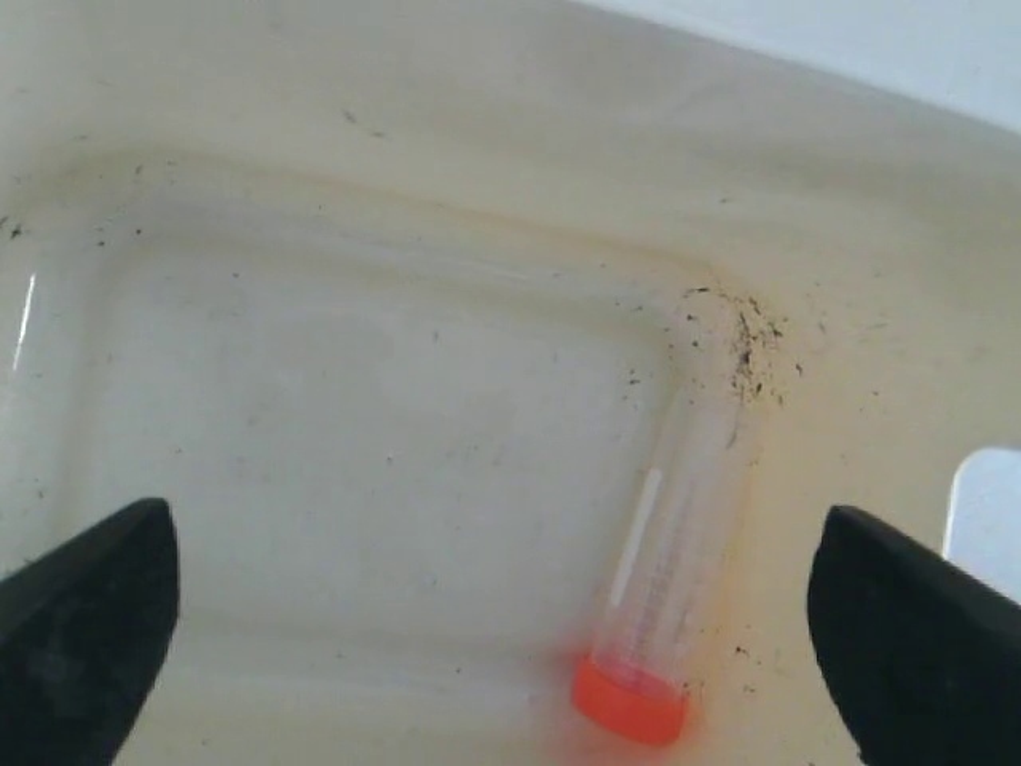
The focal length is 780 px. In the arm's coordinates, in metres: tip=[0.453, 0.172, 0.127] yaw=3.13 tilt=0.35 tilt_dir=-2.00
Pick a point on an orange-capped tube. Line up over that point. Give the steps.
Orange-capped tube: at (669, 559)
Going straight down, the gripper lands at: (438, 433)
Offset right in the picture ≈ 0.075 m
Offset up in the picture ≈ -0.041 m
Picture right, in the arm's axes = (cos(yaw), sin(yaw)) = (cos(3.13), sin(3.13)) = (-1.000, 0.012)
Picture up, in the arm's axes = (-sin(yaw), cos(yaw)) = (-0.012, -1.000)
Move = offset right × picture right + offset up × picture up = 0.075 × (-1.000, 0.012) + (-0.041) × (-0.012, -1.000) = (-0.075, 0.042) m
Target = tip + move = (0.453, 0.172) + (-0.075, 0.042) = (0.378, 0.214) m
Distance to move = √((-0.075)² + 0.042²) = 0.086 m
Lined up to begin with (within 0.02 m)? 0.086 ≥ 0.02, so no
